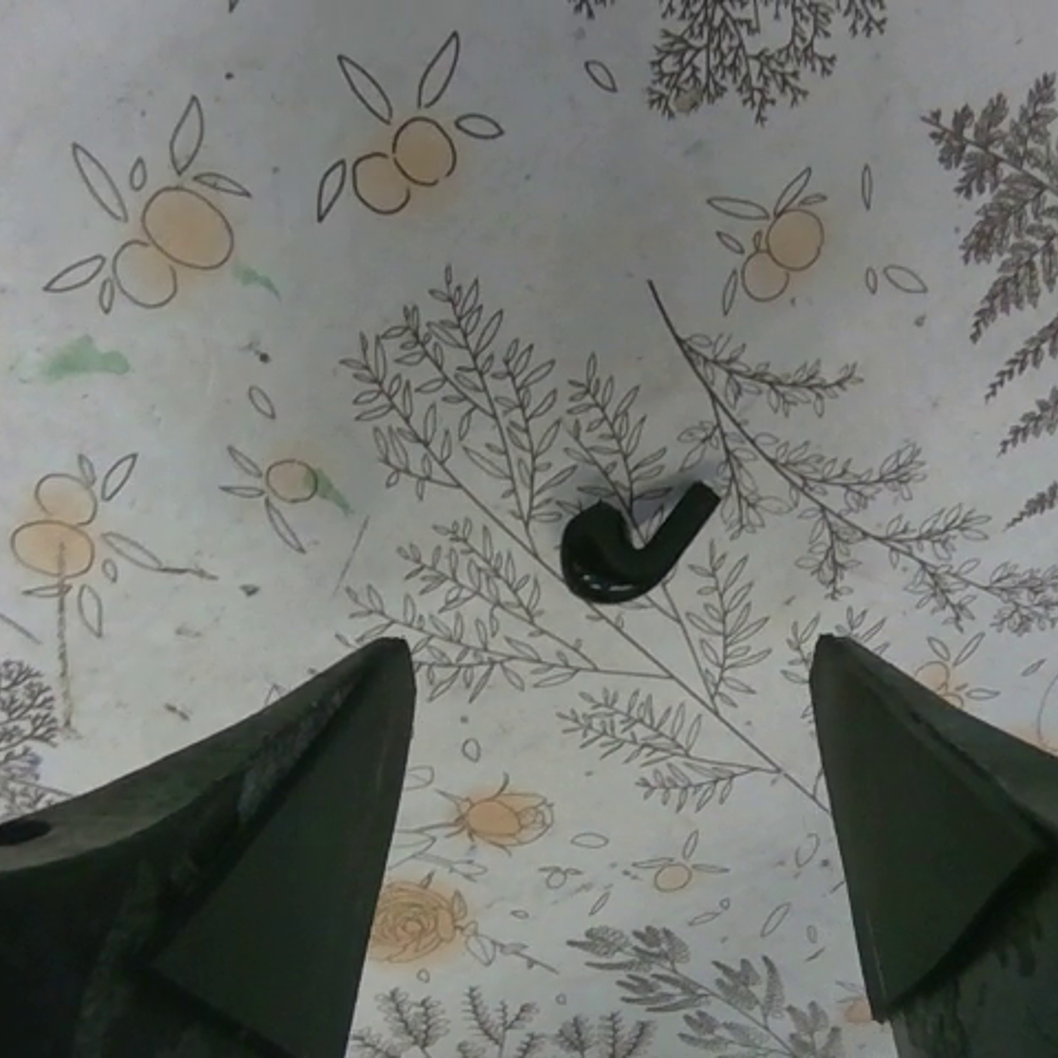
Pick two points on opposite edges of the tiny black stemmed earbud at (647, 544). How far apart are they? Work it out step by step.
Real size ~ 2.5 cm
Edge pixels: (562, 562), (696, 535)
Size in the image = sqrt((696 - 562)**2 + (562 - 535)**2) = 137 px
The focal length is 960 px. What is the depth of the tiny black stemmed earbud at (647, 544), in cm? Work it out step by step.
Distance from the camera = focal length * real size / size in the image = 960 * 2.5 / 137 = 17.5 cm
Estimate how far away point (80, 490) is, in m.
0.157
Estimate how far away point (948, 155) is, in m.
0.155
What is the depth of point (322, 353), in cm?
15.3
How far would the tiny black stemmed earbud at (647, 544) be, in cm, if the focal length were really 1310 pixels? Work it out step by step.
Distance from the camera = focal length * real size / size in the image = 1310 * 2.5 / 137 = 23.9 cm
